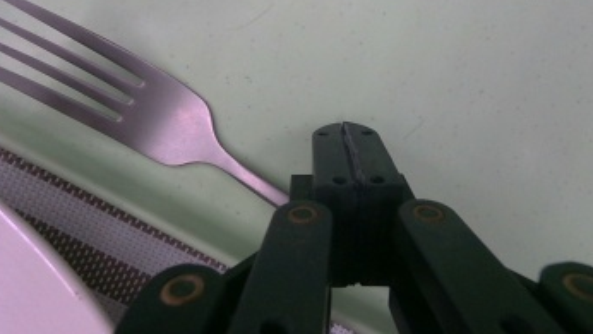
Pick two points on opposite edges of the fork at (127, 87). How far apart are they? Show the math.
Physical span ≈ 2.3 cm
Opposite edges: (104, 132), (141, 61)
Span in the image = √((141 − 104)² + (132 − 61)²) = 80 px
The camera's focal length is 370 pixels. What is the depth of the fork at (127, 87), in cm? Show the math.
Distance from the camera = focal length × physical span ÷ span in the image = 370 × 2.3 ÷ 80 = 10.6 cm
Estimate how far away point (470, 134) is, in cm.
11.4
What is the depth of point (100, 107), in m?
0.11
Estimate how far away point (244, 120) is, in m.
0.11
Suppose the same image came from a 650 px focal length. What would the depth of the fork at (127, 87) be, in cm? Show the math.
Distance from the camera = focal length × physical span ÷ span in the image = 650 × 2.3 ÷ 80 = 18.7 cm
